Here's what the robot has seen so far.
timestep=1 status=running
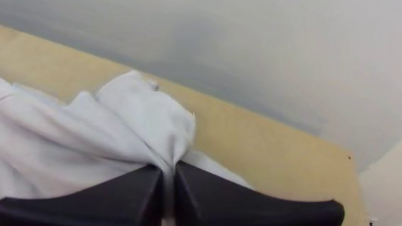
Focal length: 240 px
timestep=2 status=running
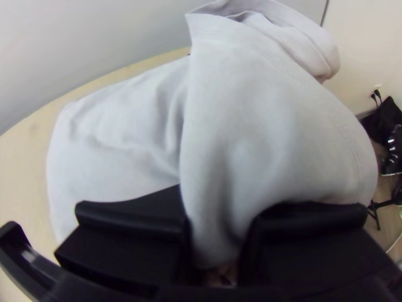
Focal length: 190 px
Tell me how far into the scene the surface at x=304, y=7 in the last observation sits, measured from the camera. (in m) 0.277 m
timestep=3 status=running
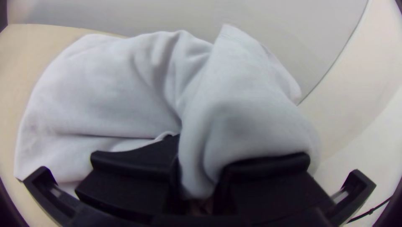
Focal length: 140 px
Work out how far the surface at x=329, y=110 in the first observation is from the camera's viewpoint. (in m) 0.484 m
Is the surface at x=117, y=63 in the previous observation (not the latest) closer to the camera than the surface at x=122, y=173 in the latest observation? no
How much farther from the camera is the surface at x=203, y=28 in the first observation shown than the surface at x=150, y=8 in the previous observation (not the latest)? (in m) 0.136 m
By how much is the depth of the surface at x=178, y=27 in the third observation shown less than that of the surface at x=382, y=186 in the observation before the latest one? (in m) 0.486 m
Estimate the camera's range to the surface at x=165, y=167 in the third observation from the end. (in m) 0.099 m
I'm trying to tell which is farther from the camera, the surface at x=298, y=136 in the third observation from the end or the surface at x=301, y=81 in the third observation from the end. the surface at x=301, y=81 in the third observation from the end
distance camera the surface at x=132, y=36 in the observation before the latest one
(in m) 0.299 m
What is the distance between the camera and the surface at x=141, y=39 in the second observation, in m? 0.311 m
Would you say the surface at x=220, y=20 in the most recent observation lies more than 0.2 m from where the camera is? yes
